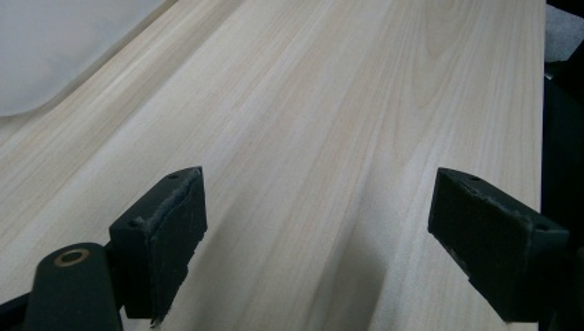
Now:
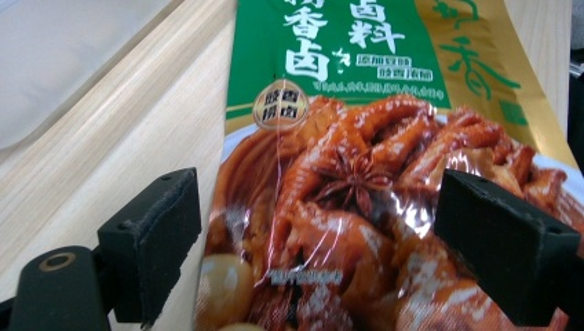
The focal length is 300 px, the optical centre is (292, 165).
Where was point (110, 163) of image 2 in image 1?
[126, 131]
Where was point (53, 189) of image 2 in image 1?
[70, 153]
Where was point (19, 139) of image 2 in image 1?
[39, 105]
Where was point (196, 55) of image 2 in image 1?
[206, 37]
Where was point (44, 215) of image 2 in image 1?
[63, 176]
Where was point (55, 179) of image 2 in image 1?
[73, 144]
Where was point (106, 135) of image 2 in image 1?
[121, 106]
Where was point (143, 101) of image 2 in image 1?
[157, 76]
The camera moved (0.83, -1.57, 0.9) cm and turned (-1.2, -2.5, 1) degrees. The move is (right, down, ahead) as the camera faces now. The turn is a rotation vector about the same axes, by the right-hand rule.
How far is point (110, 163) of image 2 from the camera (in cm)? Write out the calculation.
Match in image 1: (126, 131)
Lens distortion: small
Corrected for the turn = (126, 131) rotated by (1.2, 2.5, -1) degrees = (142, 128)
Parallax in y = 128 - 163 = -35 px
Pixels from centre = 128 - 165 = -37 px
Depth = (focal length * move down - pixels from centre * move ahead) / parallax = (300 * (-1.57) - (-37) * 0.9) / (-35) = (-471 - (-33.3)) / (-35) = -437.7 / (-35) = 12.5 cm
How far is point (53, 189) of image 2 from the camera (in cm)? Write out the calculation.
Match in image 1: (70, 153)
Lens distortion: small
Corrected for the turn = (70, 153) rotated by (1.2, 2.5, -1) degrees = (89, 151)
Parallax in y = 151 - 189 = -38 px
Pixels from centre = 151 - 165 = -14 px
Depth = (focal length * move down - pixels from centre * move ahead) / parallax = (300 * (-1.57) - (-14) * 0.9) / (-38) = (-471 - (-12.6)) / (-38) = -458.4 / (-38) = 12.1 cm
